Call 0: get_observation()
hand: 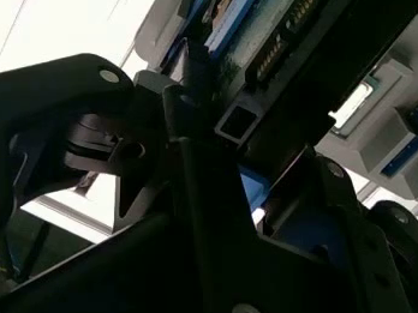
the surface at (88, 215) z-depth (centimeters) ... 34.3
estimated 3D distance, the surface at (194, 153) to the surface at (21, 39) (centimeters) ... 21.4
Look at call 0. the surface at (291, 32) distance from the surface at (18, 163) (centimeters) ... 6.5
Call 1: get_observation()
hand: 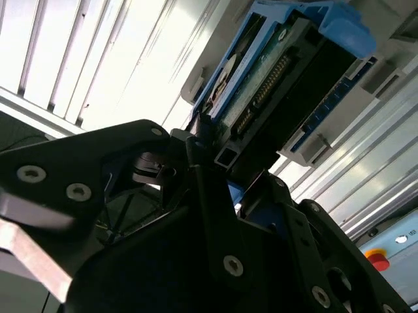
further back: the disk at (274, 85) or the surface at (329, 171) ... surface at (329, 171)
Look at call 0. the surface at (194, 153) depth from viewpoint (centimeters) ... 9.4
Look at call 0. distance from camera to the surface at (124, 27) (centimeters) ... 26.1
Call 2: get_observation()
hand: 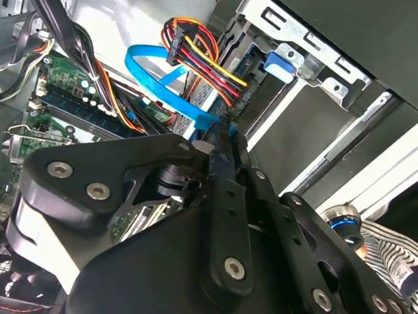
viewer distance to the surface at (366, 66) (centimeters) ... 12.8
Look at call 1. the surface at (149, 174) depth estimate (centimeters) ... 10.8
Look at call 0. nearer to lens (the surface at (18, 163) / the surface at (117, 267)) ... surface at (117, 267)
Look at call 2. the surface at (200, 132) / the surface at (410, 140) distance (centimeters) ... 34.8
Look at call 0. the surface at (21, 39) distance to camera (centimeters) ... 26.7
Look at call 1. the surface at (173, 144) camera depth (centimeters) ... 11.5
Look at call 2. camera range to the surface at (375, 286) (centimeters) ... 8.4
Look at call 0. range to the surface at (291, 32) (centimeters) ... 10.6
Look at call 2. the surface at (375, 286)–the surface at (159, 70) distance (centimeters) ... 27.9
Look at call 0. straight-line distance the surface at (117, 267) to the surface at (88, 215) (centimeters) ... 28.2
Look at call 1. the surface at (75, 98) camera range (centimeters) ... 34.1
